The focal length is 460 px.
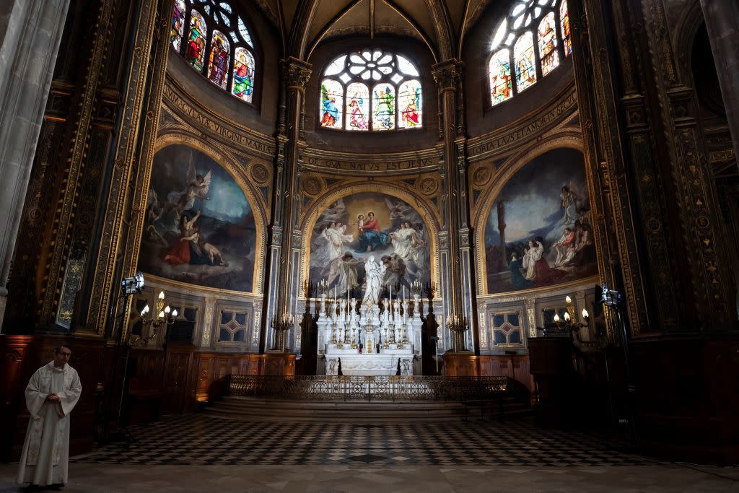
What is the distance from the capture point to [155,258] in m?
15.8

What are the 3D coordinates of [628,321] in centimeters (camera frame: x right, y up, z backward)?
(540, -157, -958)

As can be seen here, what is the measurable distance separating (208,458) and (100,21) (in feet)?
28.4

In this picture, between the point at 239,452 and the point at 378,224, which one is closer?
the point at 239,452

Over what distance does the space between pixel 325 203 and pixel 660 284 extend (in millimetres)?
15901

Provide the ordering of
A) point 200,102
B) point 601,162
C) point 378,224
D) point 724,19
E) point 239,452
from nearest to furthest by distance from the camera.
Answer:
point 724,19
point 239,452
point 601,162
point 200,102
point 378,224

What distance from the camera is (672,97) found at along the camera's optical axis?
8.98 m

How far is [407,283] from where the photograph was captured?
21141 millimetres

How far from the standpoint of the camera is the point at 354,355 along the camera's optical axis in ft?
60.9

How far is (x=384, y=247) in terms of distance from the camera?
21812 millimetres

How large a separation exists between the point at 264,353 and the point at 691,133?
15888mm

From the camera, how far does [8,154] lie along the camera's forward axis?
5.10 m

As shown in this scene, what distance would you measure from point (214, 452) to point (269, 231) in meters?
13.1

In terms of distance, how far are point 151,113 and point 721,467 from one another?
14302 mm

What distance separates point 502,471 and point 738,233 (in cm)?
877

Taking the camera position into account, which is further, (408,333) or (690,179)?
(408,333)

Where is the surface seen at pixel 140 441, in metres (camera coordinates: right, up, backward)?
(-4.61, -3.92, -9.23)

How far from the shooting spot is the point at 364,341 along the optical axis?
1942 cm

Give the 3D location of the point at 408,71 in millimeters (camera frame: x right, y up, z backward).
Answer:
(2050, 9271, -24359)

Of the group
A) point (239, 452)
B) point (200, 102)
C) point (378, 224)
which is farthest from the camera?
point (378, 224)

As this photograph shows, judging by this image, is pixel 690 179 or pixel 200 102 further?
pixel 200 102

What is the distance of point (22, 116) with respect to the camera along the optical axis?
5.23 m

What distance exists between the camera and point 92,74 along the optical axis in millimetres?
8914
